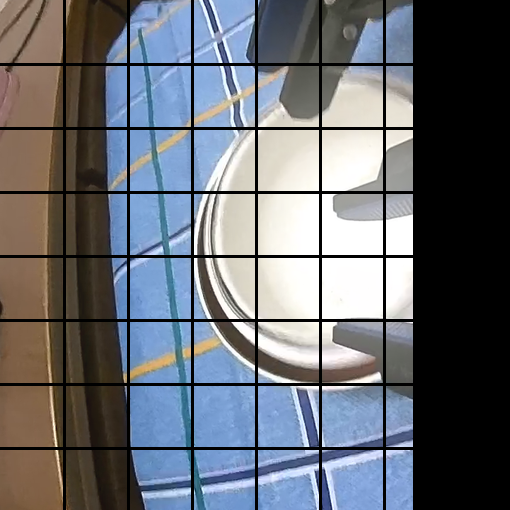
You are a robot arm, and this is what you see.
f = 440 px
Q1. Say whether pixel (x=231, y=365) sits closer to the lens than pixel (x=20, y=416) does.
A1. yes

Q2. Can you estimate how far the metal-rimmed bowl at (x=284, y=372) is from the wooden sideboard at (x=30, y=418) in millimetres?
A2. approximately 208 millimetres

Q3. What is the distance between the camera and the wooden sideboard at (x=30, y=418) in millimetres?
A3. approximately 269 millimetres

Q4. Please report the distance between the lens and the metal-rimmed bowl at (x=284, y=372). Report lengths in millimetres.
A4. approximately 145 millimetres

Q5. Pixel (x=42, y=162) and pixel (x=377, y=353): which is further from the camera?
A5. pixel (x=42, y=162)

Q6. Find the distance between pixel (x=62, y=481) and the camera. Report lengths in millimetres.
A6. approximately 234 millimetres

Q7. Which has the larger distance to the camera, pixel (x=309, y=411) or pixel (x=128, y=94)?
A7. pixel (x=128, y=94)

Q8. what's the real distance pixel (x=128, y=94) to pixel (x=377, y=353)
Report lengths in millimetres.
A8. approximately 346 millimetres

